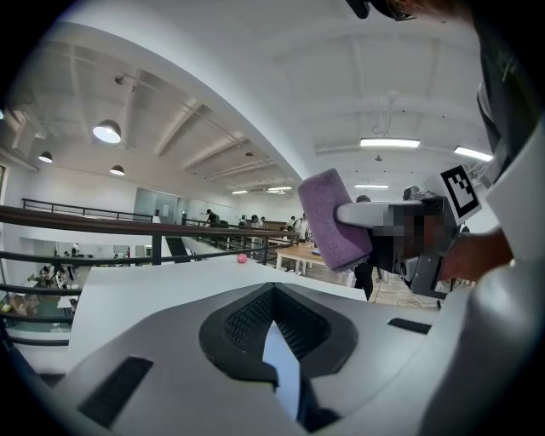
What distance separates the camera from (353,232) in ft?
0.453

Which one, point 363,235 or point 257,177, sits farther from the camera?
point 257,177

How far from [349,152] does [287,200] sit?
3.474 meters

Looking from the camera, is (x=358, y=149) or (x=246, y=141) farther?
(x=246, y=141)

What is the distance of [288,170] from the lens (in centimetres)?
235.5

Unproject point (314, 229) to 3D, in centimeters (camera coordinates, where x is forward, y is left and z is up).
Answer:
(16.2, -5.5, -1.1)

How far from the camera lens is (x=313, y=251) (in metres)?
1.736

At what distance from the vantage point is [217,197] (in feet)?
20.954

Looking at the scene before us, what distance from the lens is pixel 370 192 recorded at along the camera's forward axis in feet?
15.566

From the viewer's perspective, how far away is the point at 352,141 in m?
2.871

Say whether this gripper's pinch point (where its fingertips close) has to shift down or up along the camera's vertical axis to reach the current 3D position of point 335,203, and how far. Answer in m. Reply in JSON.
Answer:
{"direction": "up", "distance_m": 0.074}

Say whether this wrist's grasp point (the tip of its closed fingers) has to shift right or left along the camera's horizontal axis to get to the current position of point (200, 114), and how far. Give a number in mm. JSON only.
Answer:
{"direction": "left", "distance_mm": 1513}

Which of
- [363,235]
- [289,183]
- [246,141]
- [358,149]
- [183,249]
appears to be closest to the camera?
[363,235]

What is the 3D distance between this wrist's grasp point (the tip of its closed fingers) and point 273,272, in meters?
0.793

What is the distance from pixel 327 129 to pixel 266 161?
2.520 metres

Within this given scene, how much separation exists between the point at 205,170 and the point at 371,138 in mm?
6463

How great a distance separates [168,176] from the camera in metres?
4.819

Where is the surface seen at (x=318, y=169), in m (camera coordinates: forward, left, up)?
(4.112, -1.579, 1.784)

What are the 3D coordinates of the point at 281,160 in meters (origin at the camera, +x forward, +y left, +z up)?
(2.001, -0.154, 0.995)

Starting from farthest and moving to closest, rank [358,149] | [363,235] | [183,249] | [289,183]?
[289,183], [183,249], [358,149], [363,235]

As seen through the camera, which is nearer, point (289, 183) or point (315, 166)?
point (315, 166)

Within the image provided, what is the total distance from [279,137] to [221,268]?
195.4 centimetres

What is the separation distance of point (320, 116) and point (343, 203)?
333.3cm

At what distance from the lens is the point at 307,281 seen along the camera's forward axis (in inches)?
28.71

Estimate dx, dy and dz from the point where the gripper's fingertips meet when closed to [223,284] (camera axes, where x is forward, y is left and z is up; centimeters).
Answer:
(46.5, 24.6, -26.2)

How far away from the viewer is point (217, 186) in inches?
253.85

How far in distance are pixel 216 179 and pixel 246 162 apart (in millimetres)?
2530
